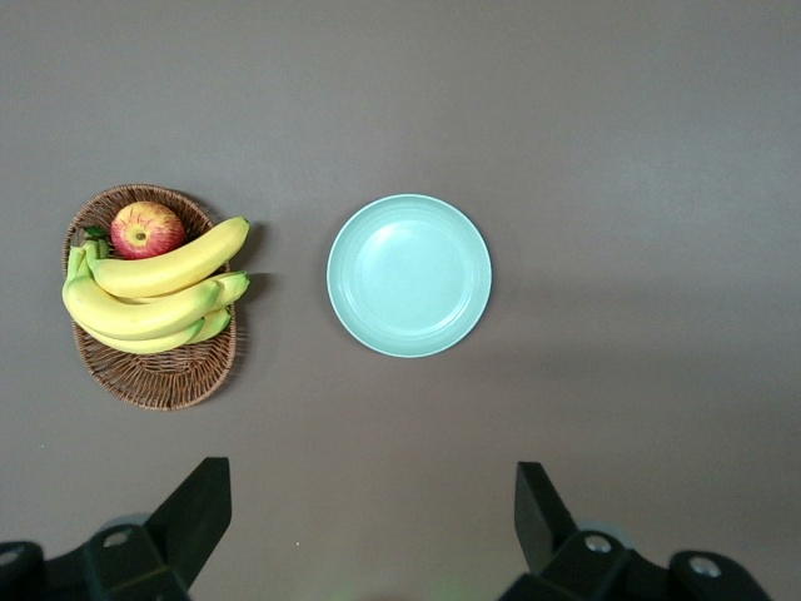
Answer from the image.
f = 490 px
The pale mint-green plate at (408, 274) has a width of 20.2 cm.
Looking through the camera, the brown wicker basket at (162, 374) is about 63.0 cm away.
